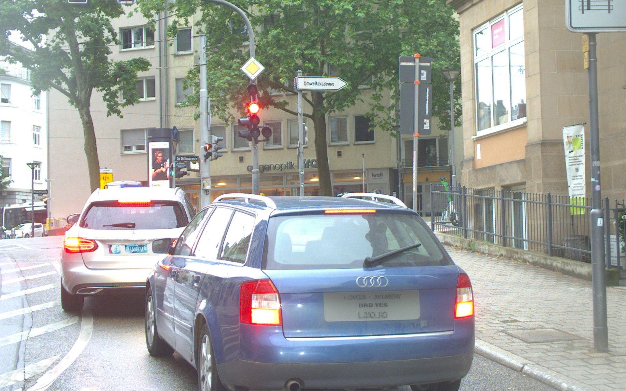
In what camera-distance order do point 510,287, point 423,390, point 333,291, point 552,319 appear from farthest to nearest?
point 510,287 → point 552,319 → point 423,390 → point 333,291

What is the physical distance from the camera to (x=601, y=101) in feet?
63.2

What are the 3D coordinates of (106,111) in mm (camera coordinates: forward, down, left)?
(66099, -4692, 12098)

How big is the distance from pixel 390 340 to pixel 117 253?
21.1 ft

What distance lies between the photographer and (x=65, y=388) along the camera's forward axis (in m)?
8.62

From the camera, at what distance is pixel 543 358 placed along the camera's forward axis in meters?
9.39

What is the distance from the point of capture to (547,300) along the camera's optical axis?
13510 mm

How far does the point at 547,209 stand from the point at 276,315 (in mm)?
13311

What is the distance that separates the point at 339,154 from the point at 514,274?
42.8 m

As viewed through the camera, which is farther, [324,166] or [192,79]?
[324,166]

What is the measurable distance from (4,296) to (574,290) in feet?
25.1

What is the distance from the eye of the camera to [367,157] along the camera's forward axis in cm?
5886

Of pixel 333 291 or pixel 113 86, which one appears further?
pixel 113 86

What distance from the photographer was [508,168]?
20968 mm

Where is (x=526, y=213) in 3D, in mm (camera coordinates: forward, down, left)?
(20819, 402, -4016)

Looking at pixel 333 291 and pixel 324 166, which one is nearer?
pixel 333 291

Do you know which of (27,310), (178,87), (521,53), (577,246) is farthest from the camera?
(178,87)

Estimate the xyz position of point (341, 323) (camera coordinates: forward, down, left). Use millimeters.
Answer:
(6643, 780, -184)

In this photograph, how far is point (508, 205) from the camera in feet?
69.0

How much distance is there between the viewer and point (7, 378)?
8756 millimetres

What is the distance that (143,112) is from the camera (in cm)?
6516

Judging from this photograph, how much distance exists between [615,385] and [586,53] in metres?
12.0

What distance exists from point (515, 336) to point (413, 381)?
4138mm
